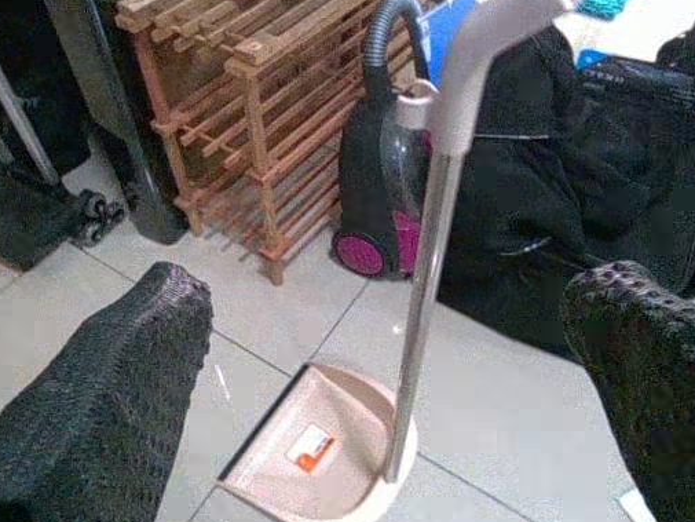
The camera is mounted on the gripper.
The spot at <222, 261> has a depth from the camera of 41.4 in.
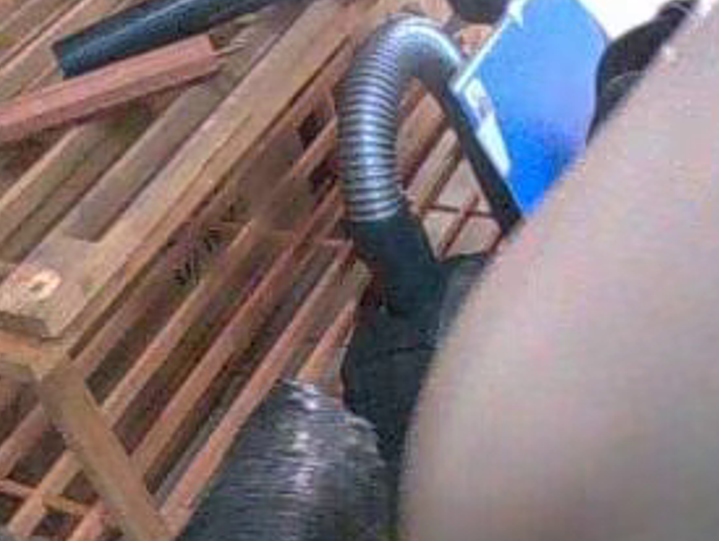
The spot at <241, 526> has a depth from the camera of 2.7 in.
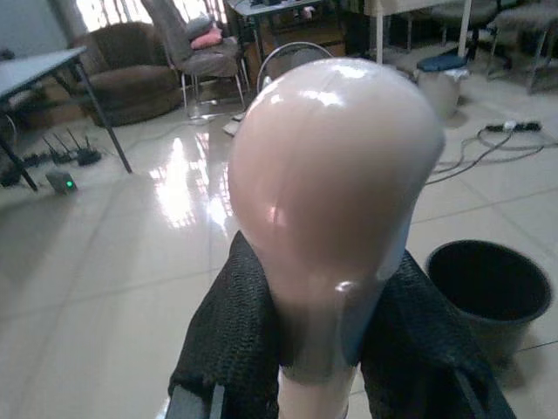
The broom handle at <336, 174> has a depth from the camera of 2.3 in.
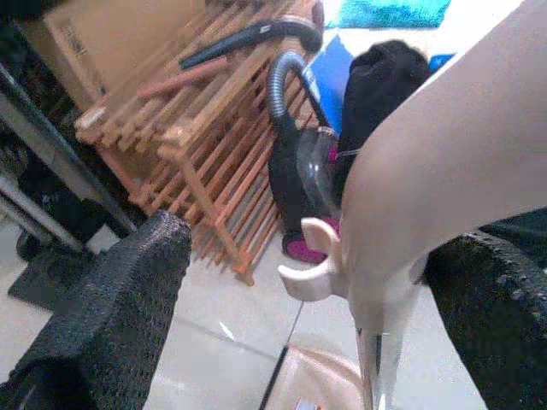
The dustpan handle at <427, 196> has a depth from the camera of 2.3 in.
